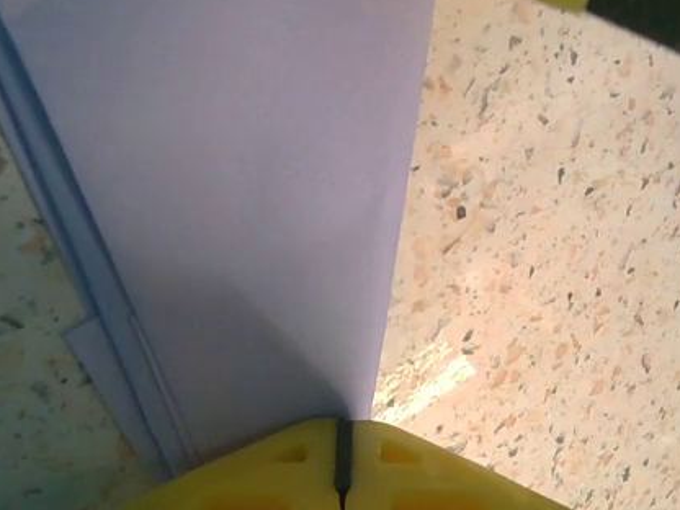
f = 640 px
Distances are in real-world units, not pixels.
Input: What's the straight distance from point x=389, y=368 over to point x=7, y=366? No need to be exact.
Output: 0.05 m
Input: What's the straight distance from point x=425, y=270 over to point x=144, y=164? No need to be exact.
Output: 0.05 m
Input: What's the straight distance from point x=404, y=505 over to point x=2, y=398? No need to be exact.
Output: 0.04 m
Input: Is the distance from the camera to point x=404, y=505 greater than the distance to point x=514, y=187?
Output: No
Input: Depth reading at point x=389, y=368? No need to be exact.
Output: 0.10 m
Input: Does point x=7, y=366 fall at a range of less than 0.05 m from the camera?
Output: No
